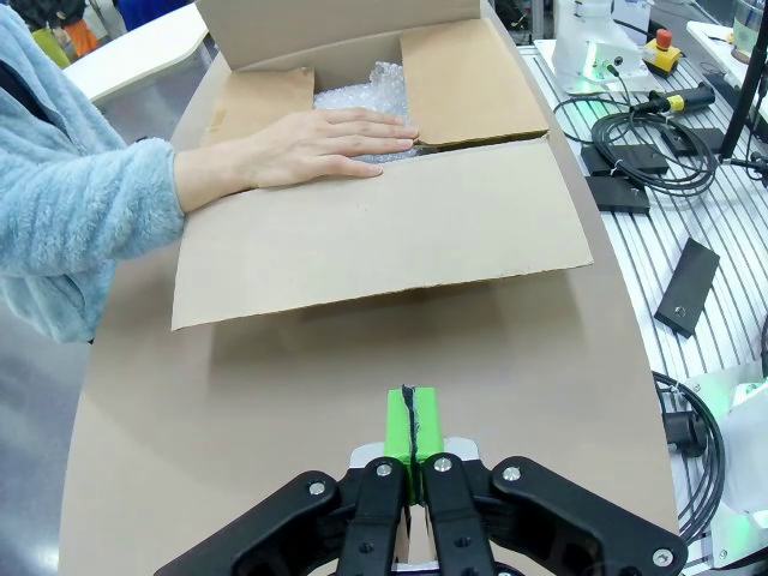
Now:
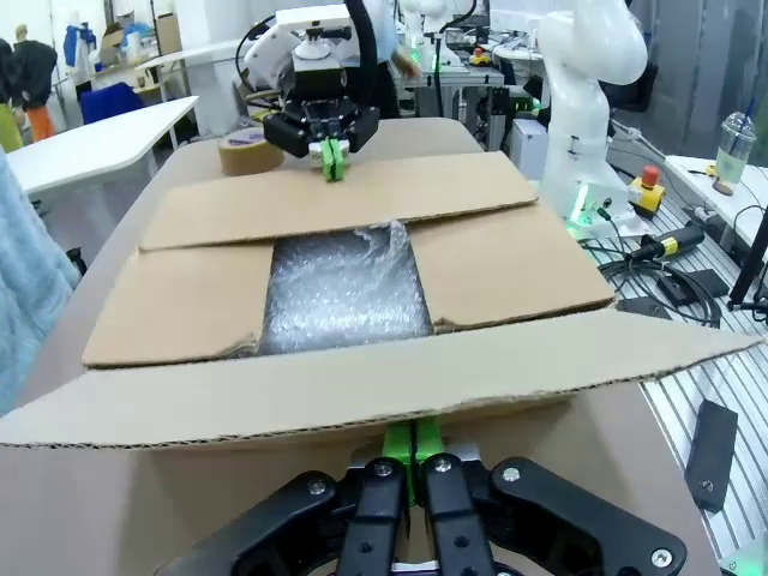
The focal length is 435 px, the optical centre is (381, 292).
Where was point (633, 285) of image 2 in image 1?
[637, 134]
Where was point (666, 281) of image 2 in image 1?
[669, 133]
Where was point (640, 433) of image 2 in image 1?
[589, 239]
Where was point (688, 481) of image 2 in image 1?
[662, 304]
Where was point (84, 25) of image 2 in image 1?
out of view
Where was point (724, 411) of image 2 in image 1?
[708, 251]
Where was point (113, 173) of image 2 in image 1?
[170, 68]
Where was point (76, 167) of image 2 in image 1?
[134, 69]
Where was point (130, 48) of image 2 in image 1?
out of view
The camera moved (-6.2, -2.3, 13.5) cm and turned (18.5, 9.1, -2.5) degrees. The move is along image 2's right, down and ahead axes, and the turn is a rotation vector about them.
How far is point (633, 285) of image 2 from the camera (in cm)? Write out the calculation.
In image 1: (637, 134)
Lens distortion: too large to triangulate
Estimated depth ≈ 64.0 cm
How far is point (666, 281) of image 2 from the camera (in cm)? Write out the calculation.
In image 1: (669, 133)
Lens distortion: too large to triangulate
Estimated depth ≈ 62.6 cm
